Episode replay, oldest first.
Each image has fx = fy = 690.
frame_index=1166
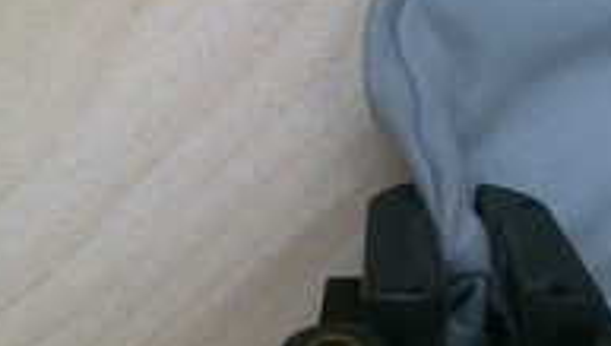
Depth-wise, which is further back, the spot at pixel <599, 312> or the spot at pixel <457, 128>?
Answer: The spot at pixel <457, 128>
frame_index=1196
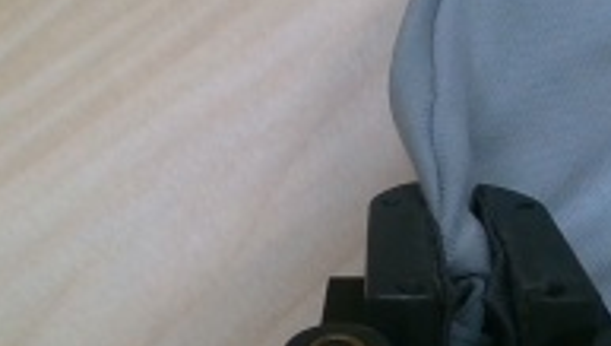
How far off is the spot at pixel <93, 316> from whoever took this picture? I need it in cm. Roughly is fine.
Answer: About 15cm
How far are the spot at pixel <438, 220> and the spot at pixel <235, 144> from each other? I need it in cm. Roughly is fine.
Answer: About 7cm
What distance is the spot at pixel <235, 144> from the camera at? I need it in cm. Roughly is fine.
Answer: About 15cm
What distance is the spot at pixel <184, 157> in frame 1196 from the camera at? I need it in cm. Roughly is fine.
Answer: About 15cm
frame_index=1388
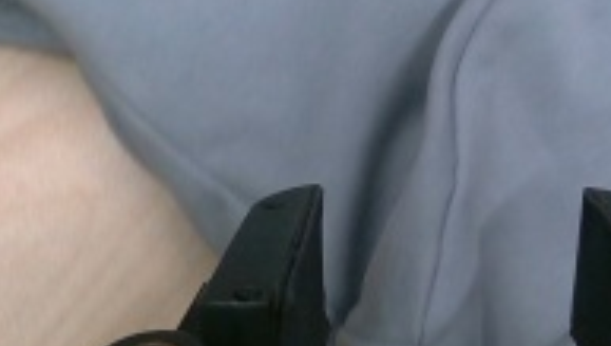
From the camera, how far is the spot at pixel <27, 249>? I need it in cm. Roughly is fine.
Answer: About 15cm
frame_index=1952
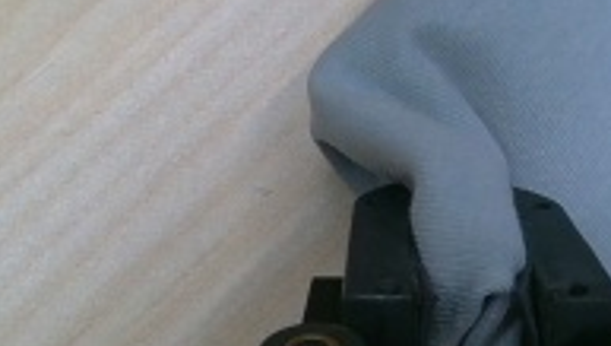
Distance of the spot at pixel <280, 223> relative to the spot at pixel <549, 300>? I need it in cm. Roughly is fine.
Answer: About 5cm
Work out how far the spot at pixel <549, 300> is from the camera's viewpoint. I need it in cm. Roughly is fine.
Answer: About 7cm
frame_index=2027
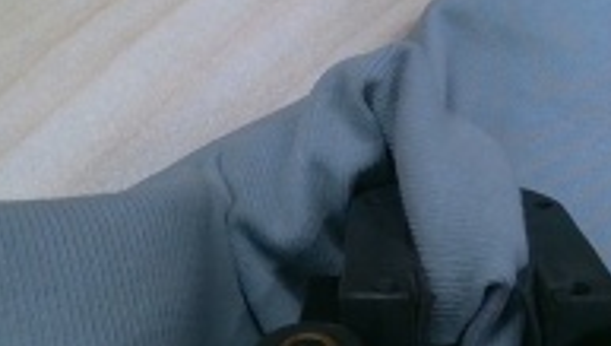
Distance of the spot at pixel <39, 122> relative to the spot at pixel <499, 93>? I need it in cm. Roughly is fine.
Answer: About 9cm
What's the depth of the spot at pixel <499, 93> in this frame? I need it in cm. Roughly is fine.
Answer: About 13cm
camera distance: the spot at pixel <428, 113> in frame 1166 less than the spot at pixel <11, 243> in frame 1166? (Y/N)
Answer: Y
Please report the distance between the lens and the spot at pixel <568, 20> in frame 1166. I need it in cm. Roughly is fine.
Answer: About 10cm
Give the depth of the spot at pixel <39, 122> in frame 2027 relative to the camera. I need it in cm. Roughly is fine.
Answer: About 14cm
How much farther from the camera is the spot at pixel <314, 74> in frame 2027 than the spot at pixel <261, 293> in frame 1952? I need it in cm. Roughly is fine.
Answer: 3cm
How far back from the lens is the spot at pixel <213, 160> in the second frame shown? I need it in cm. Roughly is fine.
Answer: About 15cm
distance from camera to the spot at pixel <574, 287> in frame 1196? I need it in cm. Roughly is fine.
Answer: About 7cm
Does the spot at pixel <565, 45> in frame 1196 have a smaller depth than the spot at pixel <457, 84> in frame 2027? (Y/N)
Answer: Y
